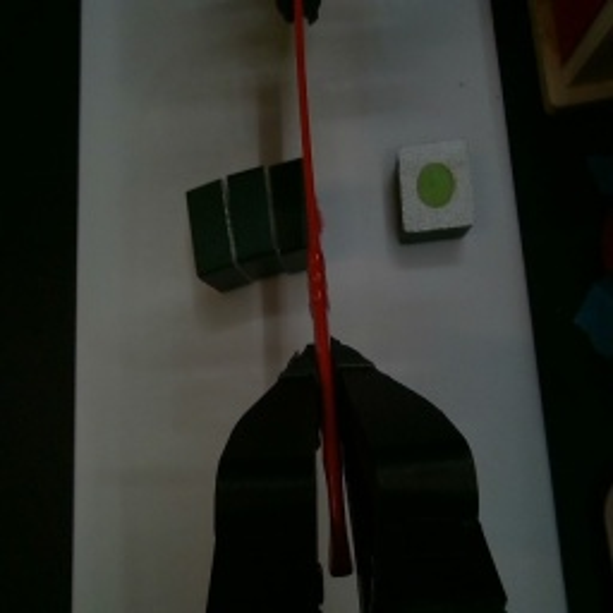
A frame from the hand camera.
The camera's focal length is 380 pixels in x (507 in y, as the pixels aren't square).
Question: Guess how far pixel x=195, y=171 is from the lens. Give it in centimeters. Tell me briefly.
Answer: Pixel x=195, y=171 is at a depth of 24.7 centimeters.

Question: Could you estimate how far pixel x=5, y=305 is from the camera? Give it in centimeters. Tell me briefly.
Answer: The camera sees pixel x=5, y=305 at a depth of 24.9 centimeters.

Question: Tell me the distance from the viewpoint to pixel x=73, y=429. Give it in centimeters. Tell me briefly.
Answer: The distance from the camera to pixel x=73, y=429 is 23.3 centimeters.

